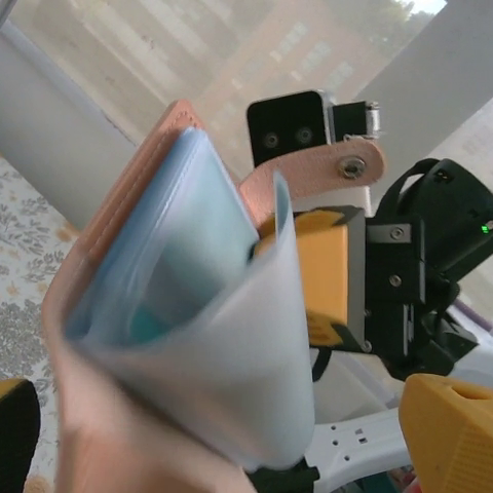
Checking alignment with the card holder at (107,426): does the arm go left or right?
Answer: For the card holder at (107,426), it's left.
